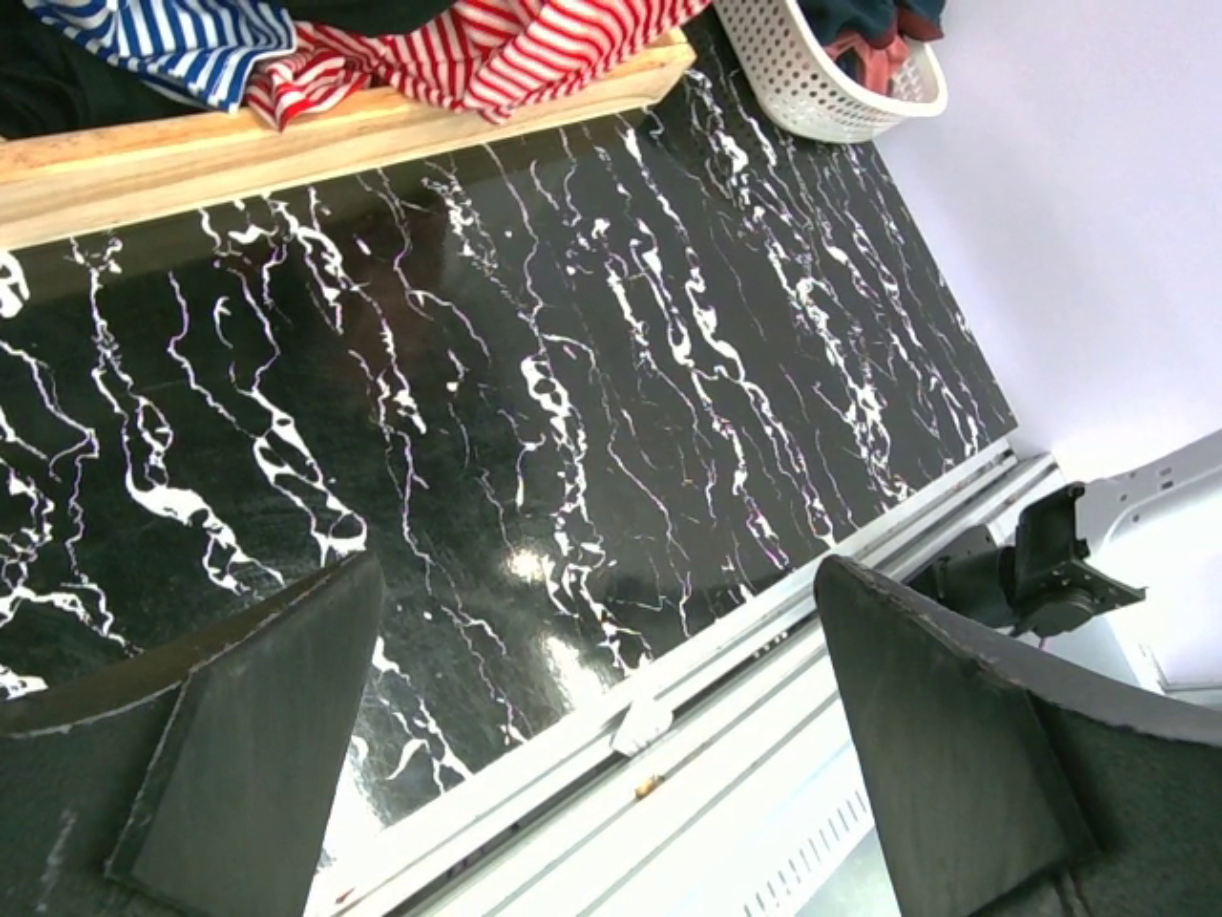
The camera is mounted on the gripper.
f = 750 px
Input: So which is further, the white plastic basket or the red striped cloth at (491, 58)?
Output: white plastic basket
